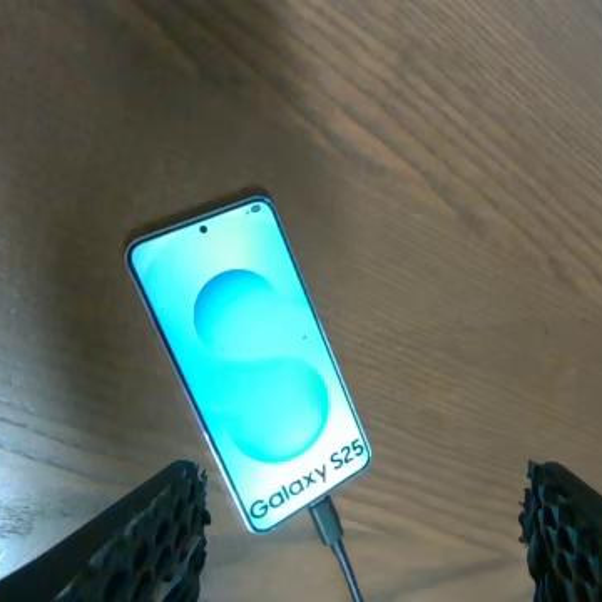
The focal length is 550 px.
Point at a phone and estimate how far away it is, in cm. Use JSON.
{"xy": [214, 270], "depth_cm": 23.8}
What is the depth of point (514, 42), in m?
0.342
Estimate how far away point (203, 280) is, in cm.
23.6
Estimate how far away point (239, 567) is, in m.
0.254
